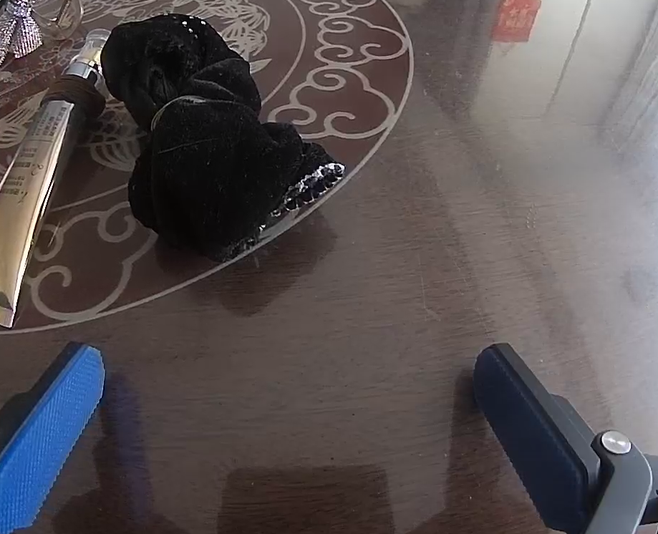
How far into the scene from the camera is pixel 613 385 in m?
0.117

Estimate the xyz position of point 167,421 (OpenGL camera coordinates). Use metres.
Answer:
(-0.042, -0.043, -0.109)

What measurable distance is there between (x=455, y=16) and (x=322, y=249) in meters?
0.184

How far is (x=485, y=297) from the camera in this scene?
5.19 inches

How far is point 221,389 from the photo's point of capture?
0.377ft

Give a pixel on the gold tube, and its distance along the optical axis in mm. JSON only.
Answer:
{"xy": [28, 187], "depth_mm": 132}

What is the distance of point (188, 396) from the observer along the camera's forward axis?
0.113m

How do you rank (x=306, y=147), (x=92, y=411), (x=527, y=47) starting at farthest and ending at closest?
(x=527, y=47)
(x=306, y=147)
(x=92, y=411)

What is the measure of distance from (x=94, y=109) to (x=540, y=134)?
19.4 centimetres

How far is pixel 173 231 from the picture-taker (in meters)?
0.123

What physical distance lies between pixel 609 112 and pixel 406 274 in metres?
0.156

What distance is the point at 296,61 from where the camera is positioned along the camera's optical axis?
0.192m

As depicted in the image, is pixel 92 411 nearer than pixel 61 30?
Yes

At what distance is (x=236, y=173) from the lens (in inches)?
4.54

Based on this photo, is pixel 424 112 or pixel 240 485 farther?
pixel 424 112

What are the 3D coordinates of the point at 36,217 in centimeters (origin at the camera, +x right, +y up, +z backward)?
(-10.3, 1.5, -13.1)

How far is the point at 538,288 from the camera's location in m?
0.134

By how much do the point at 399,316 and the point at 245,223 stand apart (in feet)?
0.170
